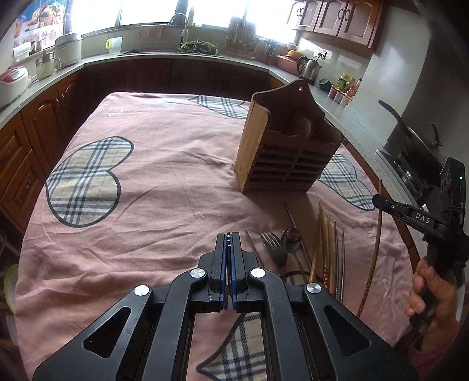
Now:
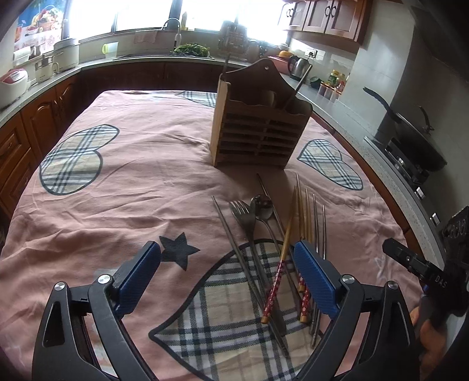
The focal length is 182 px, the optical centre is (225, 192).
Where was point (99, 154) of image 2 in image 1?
[114, 176]
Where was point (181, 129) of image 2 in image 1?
[202, 146]
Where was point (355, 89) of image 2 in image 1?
[367, 96]
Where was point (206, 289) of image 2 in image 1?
[245, 323]
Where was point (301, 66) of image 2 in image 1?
[310, 68]
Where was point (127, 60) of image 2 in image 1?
[132, 56]
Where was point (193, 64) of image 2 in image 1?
[201, 62]
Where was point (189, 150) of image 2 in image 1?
[214, 173]
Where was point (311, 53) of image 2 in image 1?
[320, 54]
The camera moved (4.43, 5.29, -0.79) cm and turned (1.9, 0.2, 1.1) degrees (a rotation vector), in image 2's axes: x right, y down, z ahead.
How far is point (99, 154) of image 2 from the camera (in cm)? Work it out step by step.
Same point in image 1: (114, 176)
Lens distortion: too large to triangulate
Depth ≈ 25.8 cm
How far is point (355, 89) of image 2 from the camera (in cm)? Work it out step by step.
Same point in image 1: (367, 96)
Lens distortion: too large to triangulate
Depth ≈ 68.3 cm
